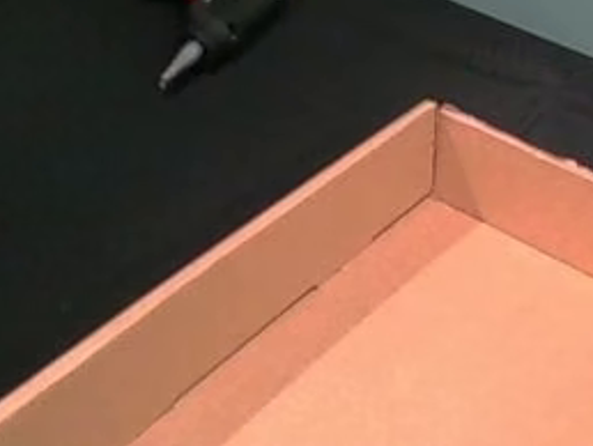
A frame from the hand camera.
Which is the far one, the surface at (375, 318) or the surface at (497, 100)? Answer in a sentence. -> Given the surface at (375, 318) and the surface at (497, 100), the farther one from the lens is the surface at (497, 100).
Which of these two is further from the camera: the surface at (396, 311), the surface at (244, 70)? Answer in a sentence. -> Checking the surface at (396, 311) against the surface at (244, 70), the farther from the camera turns out to be the surface at (244, 70).
How far apart are the surface at (219, 157) and the surface at (375, 318) in real space, point to point? Answer in a sentence. -> Going straight from the surface at (219, 157) to the surface at (375, 318) covers 0.109 m.
Checking: how far is the surface at (522, 391) from my camera right now? Answer in a sentence. -> The z-distance from the camera to the surface at (522, 391) is 0.267 m.
